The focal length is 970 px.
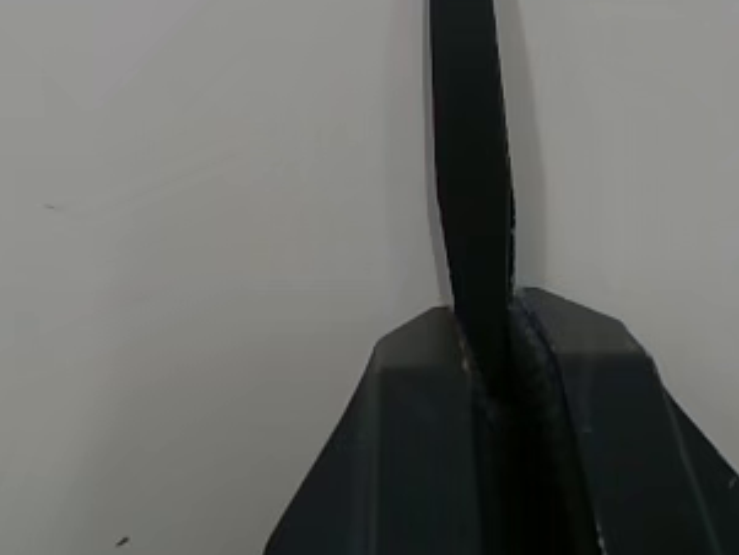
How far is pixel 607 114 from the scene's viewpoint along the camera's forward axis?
0.121 meters

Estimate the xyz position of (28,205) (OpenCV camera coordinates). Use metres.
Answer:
(-0.042, -0.009, 0.121)

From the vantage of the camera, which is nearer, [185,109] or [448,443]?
[448,443]

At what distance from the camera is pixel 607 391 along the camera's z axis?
7.1cm

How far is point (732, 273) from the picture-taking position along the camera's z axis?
107 millimetres

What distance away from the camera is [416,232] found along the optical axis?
0.113 metres

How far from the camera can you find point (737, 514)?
6.4 cm

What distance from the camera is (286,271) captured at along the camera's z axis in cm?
11.2

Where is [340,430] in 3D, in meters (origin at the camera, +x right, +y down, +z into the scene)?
(-0.002, 0.011, 0.073)

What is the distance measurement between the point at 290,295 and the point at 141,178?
0.027 meters

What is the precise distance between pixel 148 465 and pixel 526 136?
0.193ft

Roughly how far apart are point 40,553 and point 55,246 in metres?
0.037

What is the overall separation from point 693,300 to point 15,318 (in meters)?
0.076

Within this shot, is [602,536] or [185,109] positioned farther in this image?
[185,109]

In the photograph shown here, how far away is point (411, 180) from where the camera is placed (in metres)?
0.117

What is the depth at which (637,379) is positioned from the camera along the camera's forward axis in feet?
0.236

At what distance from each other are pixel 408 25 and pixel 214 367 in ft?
0.182

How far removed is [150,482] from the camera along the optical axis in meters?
0.101

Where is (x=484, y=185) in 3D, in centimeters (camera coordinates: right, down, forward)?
(1.3, -1.1, 10.9)
